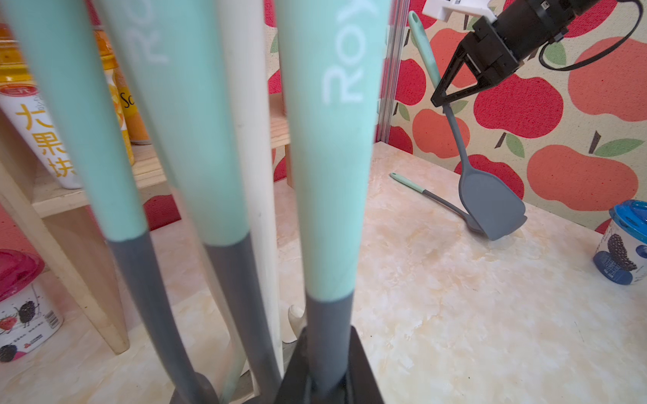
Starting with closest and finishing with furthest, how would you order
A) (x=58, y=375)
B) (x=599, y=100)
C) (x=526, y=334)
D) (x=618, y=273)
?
(x=58, y=375) < (x=526, y=334) < (x=618, y=273) < (x=599, y=100)

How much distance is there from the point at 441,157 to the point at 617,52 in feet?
1.298

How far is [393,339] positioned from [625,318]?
356 mm

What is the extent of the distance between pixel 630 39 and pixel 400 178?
47.1 centimetres

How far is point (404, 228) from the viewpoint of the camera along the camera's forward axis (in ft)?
1.697

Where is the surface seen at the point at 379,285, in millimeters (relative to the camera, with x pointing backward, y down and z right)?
(-415, 125, 90)

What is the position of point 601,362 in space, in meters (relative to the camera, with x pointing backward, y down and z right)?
(-0.329, 0.192, 0.358)

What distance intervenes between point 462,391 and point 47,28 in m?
0.410

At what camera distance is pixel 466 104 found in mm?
679

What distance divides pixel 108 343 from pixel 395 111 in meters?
0.856

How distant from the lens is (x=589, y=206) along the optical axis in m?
0.566

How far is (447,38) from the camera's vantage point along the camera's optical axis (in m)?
0.664

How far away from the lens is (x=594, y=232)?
525 mm

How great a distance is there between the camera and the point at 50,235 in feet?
0.765

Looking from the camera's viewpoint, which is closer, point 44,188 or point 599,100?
point 44,188

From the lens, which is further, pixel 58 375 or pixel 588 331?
pixel 588 331

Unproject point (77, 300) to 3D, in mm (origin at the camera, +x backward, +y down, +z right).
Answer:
(-272, 95, -253)

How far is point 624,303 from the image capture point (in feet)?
1.301

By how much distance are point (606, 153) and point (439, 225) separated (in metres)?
0.377

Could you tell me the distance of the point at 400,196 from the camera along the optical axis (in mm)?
610

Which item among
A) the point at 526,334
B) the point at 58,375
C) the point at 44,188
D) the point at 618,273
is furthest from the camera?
the point at 618,273

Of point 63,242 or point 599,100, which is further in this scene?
point 599,100

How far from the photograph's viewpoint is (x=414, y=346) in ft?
1.122
